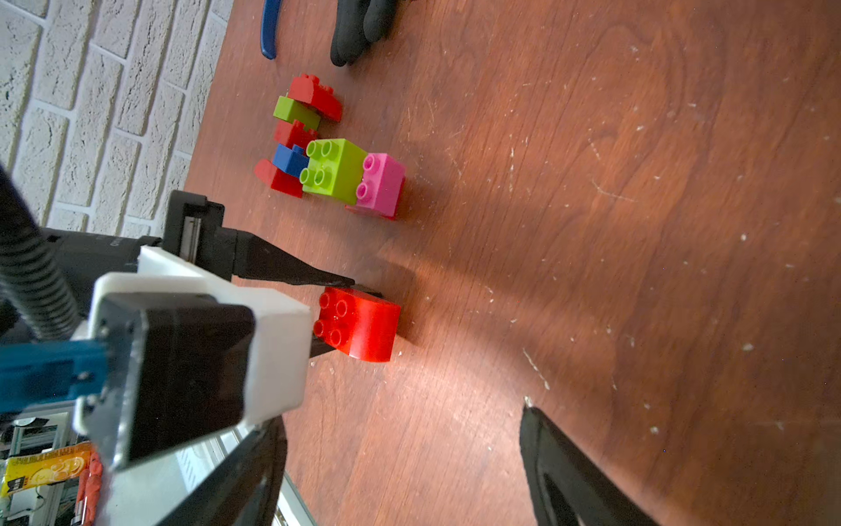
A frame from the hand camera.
The forward distance from the fingertips along the approach axis to the blue brick seen at column 288, row 161 is 20 cm.
The alignment correction needed for the lime green brick seen at column 336, row 175 in the end effector's frame is 4 cm left and 5 cm up.
The along-axis distance from the fingertips to the lime green brick seen at column 336, row 175 works out to 11 cm.
To aim directly at the pink brick seen at column 384, row 183, the end effector must shift, in its own camera frame, up.
In the gripper frame, the vertical correction needed to align with the blue brick seen at column 288, row 161 is 4 cm up.
The lateral correction needed for the pink brick seen at column 384, row 183 is to the left.
Along the tool axis, the pink brick seen at column 384, row 183 sits beyond the tool tip by 11 cm.
